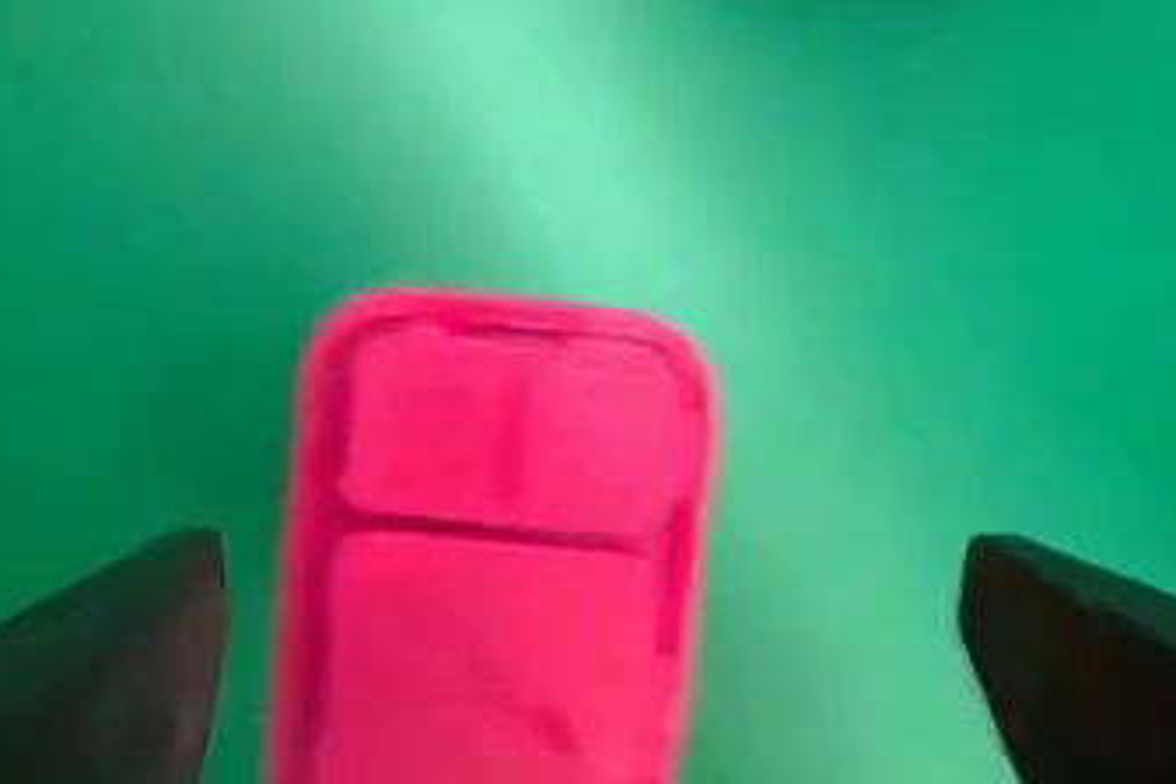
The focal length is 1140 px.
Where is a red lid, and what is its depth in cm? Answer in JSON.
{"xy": [502, 414], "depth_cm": 11.6}
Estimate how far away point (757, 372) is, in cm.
20.7
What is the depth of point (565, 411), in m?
0.117
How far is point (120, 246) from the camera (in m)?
0.199
